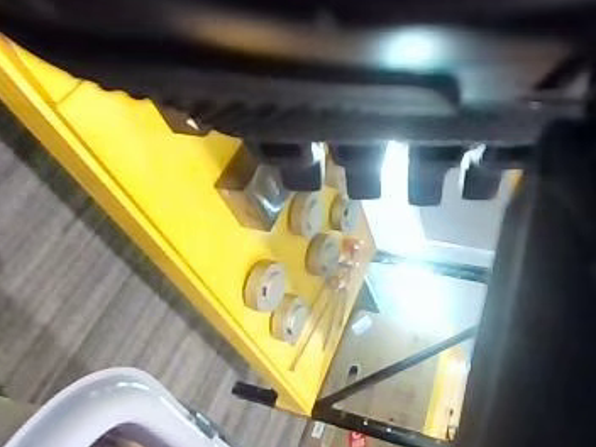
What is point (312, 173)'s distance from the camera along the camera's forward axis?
0.371ft

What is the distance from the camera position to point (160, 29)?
0.057 metres

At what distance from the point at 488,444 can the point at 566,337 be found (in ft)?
0.064

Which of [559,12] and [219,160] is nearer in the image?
[559,12]

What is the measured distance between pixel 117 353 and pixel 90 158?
59.3cm

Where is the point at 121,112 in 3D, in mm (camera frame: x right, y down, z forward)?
(-218, -140, 704)

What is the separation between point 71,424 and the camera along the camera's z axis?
30.9 cm

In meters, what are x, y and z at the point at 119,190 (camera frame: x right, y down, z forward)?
(-0.219, -0.041, 0.698)

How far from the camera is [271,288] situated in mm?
919

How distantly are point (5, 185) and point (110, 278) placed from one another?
273 mm

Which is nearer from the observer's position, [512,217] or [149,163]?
[512,217]

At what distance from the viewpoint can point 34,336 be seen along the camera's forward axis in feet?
3.166

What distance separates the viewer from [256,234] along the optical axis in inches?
36.56

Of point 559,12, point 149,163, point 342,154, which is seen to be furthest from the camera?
point 149,163

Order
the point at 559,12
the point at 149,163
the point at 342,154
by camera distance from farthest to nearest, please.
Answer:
the point at 149,163 → the point at 342,154 → the point at 559,12

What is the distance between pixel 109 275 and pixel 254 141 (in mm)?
1060

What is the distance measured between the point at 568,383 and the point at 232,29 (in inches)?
2.01

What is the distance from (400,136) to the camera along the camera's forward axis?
0.246 feet

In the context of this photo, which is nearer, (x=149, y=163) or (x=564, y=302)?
(x=564, y=302)

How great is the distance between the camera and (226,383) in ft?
4.853

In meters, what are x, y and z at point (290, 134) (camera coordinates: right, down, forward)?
(-0.001, -0.014, 0.081)

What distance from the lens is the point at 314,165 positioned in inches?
4.30

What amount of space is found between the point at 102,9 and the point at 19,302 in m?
0.988
